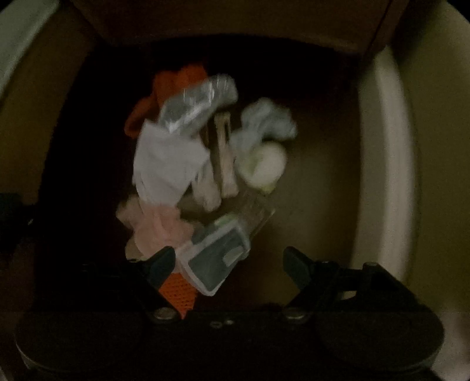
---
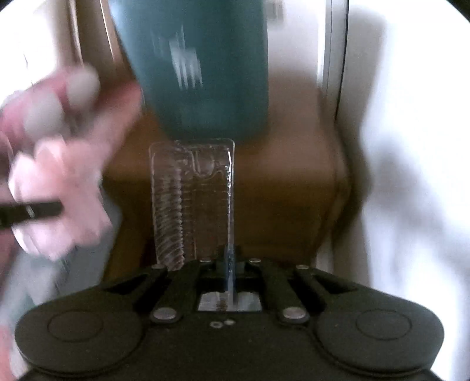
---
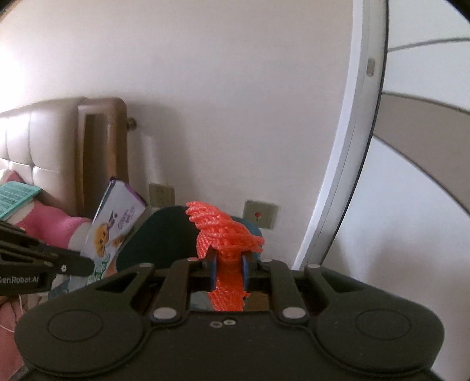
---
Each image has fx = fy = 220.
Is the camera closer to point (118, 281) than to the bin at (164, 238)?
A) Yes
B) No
A

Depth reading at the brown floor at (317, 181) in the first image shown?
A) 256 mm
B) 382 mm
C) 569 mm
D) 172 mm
B

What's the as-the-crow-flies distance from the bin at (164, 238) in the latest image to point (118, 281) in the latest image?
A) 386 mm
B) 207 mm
A

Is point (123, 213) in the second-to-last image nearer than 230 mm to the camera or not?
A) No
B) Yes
A

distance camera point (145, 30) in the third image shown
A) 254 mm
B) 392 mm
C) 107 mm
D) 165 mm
B

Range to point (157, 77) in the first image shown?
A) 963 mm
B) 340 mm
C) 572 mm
B

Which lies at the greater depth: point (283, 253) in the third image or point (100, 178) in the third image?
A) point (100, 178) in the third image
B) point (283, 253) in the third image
B

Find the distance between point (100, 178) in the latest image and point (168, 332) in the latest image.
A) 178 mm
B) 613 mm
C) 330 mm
B

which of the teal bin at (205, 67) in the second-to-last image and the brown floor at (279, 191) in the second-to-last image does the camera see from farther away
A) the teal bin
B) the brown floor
B

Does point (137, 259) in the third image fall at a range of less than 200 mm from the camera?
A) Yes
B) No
B

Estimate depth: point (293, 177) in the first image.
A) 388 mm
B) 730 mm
A

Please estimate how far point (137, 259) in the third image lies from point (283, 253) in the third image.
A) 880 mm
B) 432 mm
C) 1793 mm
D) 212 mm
B

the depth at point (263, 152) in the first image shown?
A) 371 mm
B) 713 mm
A

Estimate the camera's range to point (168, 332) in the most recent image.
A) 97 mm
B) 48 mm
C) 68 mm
B

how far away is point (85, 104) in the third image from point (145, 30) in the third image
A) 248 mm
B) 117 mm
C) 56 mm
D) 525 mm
A

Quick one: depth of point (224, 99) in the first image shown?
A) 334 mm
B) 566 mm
A

